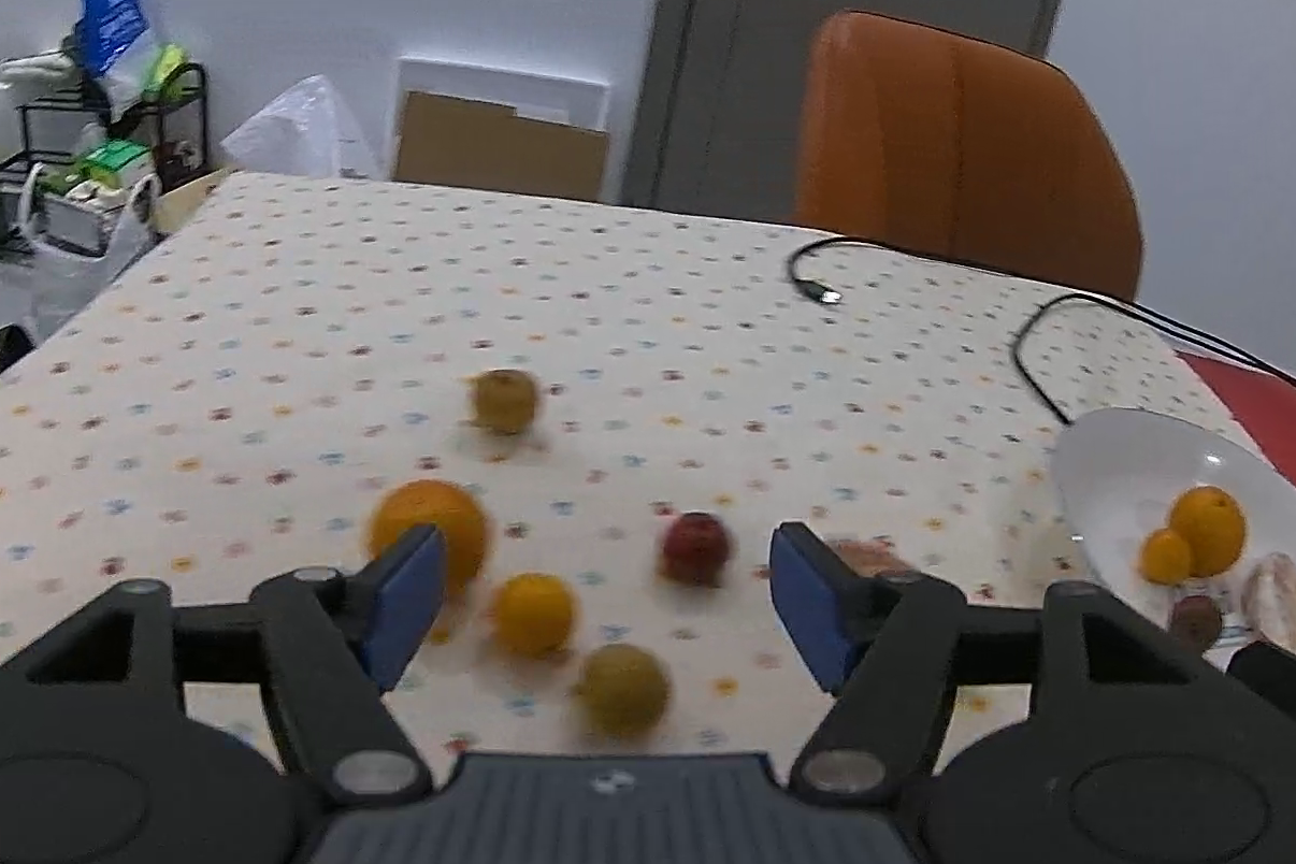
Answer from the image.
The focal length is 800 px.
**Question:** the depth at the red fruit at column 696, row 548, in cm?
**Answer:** 26.1 centimetres.

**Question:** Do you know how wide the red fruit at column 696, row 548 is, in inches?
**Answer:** That'd be about 1.0 inches.

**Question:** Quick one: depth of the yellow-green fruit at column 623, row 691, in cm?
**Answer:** Approximately 20.3 centimetres.

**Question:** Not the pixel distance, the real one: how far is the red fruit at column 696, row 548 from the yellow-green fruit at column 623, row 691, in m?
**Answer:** Just about 0.068 metres.

